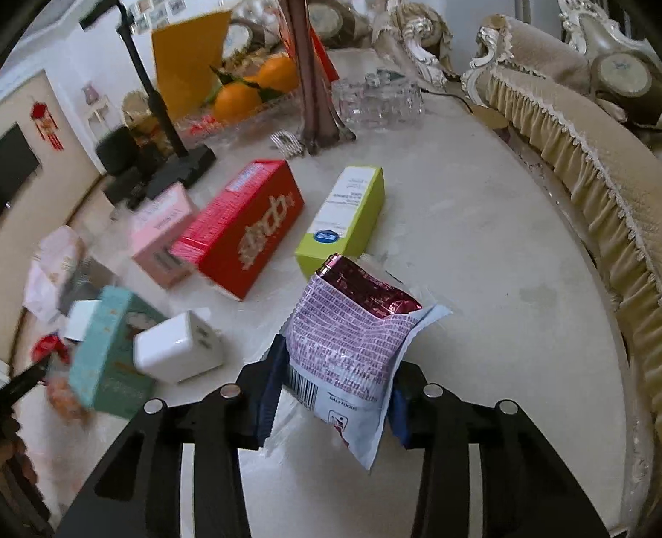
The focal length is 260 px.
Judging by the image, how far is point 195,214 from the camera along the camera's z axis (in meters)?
0.178

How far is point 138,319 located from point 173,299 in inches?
2.05

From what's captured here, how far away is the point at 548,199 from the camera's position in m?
0.178

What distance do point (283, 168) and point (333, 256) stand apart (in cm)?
10.4

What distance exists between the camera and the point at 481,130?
0.869 ft

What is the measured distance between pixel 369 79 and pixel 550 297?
364 mm

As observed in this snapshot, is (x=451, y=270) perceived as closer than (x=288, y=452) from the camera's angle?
No

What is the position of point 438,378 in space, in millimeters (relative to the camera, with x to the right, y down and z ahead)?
(56, 57, 120)

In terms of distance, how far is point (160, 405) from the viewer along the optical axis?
59 mm

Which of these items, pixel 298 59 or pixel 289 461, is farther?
pixel 298 59

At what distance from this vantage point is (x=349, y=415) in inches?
3.02

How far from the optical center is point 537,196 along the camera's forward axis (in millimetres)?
182

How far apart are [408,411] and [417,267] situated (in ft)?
0.363

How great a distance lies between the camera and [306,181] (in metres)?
0.244

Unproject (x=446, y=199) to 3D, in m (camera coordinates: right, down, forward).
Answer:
(0.096, -0.057, 0.196)

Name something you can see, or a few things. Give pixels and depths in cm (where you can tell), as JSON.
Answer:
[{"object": "table", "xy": [498, 259], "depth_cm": 15.4}, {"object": "sofa", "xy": [605, 174]}, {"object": "white charger", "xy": [178, 349], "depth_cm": 11.9}]

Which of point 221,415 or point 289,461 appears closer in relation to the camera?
point 221,415

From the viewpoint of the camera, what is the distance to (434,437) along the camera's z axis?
0.053m
